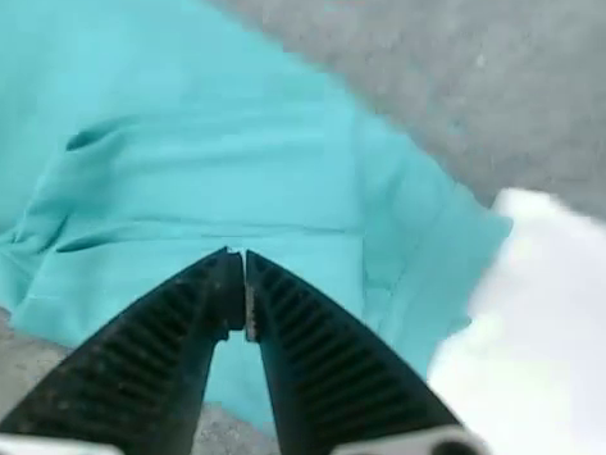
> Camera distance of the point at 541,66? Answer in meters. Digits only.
0.218
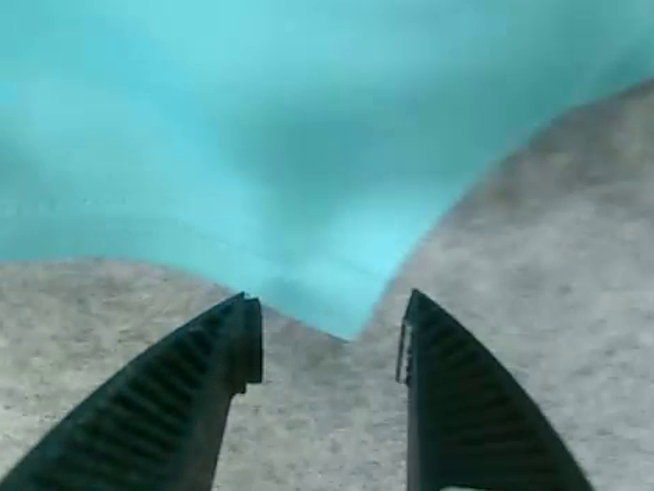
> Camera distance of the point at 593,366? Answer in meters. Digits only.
0.167
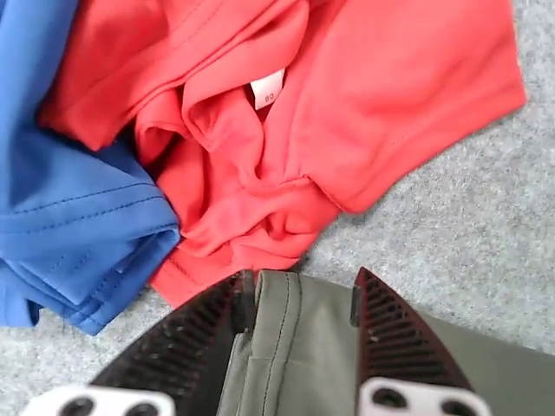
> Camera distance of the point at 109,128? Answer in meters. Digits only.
0.143
